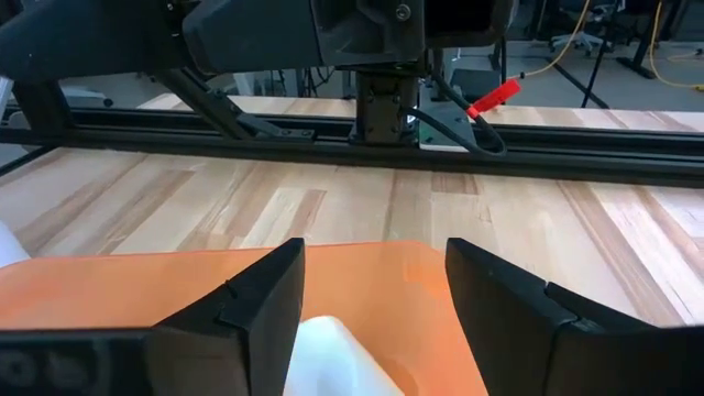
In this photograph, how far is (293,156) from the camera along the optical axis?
1.134ft

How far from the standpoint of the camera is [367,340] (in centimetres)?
18.0

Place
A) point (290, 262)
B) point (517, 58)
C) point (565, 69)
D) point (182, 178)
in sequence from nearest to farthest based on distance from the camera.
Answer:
point (290, 262), point (182, 178), point (565, 69), point (517, 58)

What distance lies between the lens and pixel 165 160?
363 mm

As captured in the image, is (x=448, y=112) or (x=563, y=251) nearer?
(x=563, y=251)

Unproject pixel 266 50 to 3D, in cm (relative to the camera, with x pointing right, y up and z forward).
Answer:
(-2.1, 3.8, 9.2)

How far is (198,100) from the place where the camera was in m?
0.330

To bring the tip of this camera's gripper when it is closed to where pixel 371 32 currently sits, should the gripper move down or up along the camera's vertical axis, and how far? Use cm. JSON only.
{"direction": "up", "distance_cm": 7.3}

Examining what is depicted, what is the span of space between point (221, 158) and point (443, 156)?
0.216 m

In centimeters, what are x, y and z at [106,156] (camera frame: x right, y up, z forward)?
(-25.3, 4.1, 37.1)

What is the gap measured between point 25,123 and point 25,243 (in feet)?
0.684

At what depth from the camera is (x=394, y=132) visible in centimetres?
32.2

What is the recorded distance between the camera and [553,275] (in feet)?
0.720

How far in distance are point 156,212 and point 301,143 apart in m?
0.137

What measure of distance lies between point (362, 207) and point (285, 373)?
8.07 inches

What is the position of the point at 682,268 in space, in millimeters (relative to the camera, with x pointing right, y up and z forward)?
(207, -45, 220)

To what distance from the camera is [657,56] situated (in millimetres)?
3611

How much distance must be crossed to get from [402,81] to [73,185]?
1.017ft

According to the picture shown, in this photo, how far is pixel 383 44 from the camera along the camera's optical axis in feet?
0.403

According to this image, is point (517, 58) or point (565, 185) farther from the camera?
point (517, 58)

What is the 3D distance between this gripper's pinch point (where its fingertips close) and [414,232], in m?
0.154

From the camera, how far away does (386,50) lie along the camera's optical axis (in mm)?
124

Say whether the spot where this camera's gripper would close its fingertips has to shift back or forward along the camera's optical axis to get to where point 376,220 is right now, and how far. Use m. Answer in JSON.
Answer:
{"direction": "forward", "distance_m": 0.161}

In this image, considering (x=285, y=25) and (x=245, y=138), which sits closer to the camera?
(x=285, y=25)

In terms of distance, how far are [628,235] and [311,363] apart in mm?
240

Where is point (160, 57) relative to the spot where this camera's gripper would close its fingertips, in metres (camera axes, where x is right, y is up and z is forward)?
(-0.093, 0.079, 0.046)

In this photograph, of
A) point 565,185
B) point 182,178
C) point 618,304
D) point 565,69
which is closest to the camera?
point 618,304
